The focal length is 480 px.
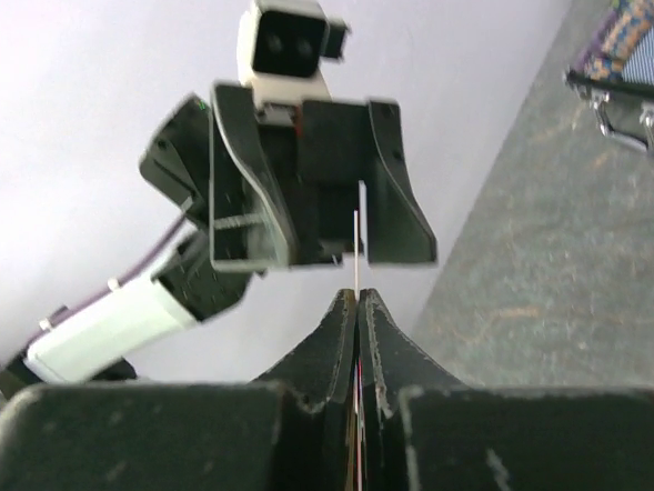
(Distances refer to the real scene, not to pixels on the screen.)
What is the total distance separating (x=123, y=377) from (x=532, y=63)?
0.743 m

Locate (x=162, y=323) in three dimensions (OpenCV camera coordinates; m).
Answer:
(-0.138, 0.066, 0.416)

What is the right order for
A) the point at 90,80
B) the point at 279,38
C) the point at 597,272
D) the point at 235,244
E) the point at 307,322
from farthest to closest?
the point at 307,322 → the point at 90,80 → the point at 597,272 → the point at 279,38 → the point at 235,244

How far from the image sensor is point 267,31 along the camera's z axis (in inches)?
10.90

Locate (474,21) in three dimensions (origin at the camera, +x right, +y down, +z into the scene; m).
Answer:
(0.244, -0.370, 0.771)

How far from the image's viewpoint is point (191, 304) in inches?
15.54

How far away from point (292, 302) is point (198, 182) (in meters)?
0.503

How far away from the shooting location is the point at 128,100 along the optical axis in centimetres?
73.8

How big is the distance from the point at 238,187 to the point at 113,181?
0.562 meters

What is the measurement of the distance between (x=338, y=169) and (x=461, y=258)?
45.6 centimetres

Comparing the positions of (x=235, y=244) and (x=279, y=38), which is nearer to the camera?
(x=235, y=244)

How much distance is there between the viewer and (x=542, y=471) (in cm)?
2.9

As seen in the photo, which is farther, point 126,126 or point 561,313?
point 126,126

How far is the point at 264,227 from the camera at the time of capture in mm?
224

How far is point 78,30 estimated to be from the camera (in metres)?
0.716

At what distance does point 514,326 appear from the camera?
488 millimetres

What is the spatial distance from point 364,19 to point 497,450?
82.2cm

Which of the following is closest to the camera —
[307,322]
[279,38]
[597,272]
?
[279,38]

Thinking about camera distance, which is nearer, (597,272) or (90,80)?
(597,272)

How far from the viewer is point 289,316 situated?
82.9 cm

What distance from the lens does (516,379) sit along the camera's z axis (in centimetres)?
44.9

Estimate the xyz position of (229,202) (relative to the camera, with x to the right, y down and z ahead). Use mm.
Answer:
(-52, -23, 261)

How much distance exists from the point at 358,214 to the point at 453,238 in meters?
0.487
